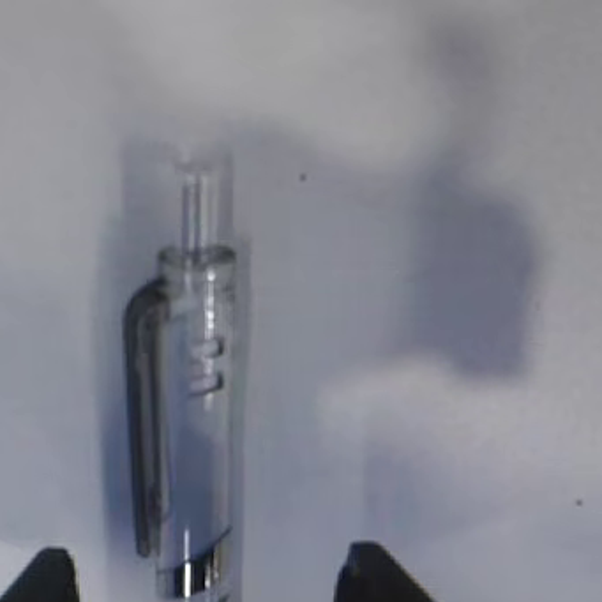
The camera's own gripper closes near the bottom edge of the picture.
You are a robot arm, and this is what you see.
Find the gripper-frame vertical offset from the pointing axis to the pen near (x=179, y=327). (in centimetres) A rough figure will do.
up: 3
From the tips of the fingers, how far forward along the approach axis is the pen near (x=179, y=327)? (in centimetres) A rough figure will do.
1
